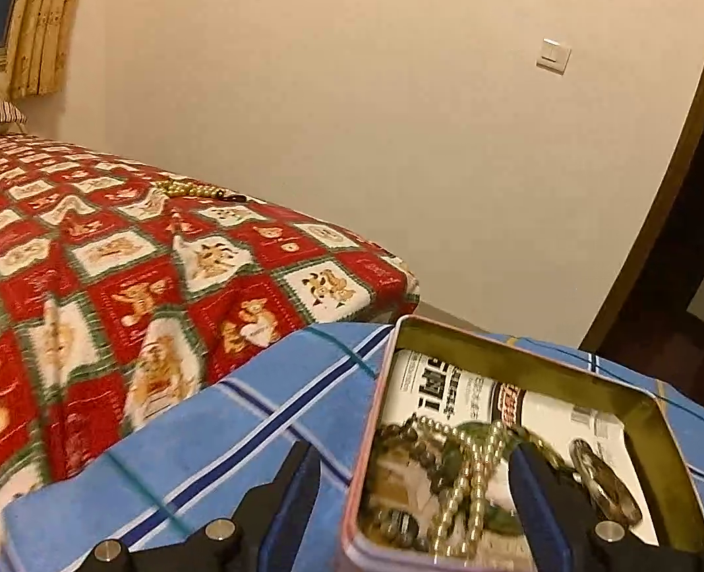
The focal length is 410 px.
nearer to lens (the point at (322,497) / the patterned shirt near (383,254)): Not in view
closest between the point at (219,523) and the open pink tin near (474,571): The point at (219,523)
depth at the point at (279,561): 3 inches
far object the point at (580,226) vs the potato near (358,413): Not in frame
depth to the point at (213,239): 15 inches
